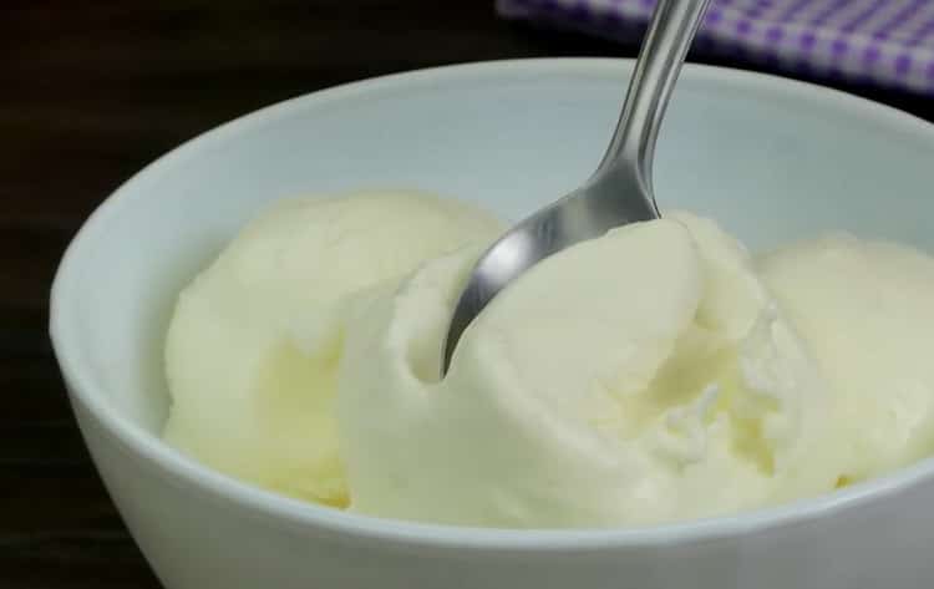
**Need the farther of the creamy white dessert at <292, 331> and the vanilla ice cream scoop at <584, 390> from the camera.**
the creamy white dessert

